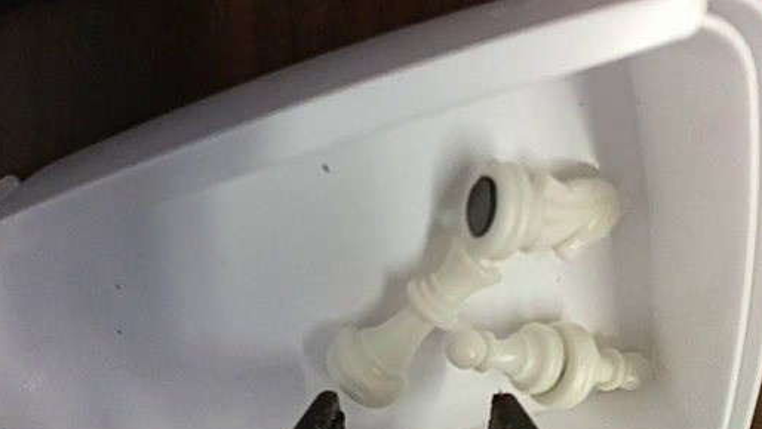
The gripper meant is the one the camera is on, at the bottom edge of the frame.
In the image from the wrist camera, what shift lines the gripper up on the white tray seen at (x=137, y=305)? No need to be exact.
left by 7 centimetres, up by 1 centimetre

How much must you move, and which ways, to put your fingers on the white pawn seen at (x=552, y=361)? No need to be exact.
right by 3 centimetres, up by 1 centimetre, forward by 1 centimetre

Along the gripper's pointing direction, would the white tray seen at (x=137, y=305) lie beyond a 4 centimetres advance? Yes or no?
no

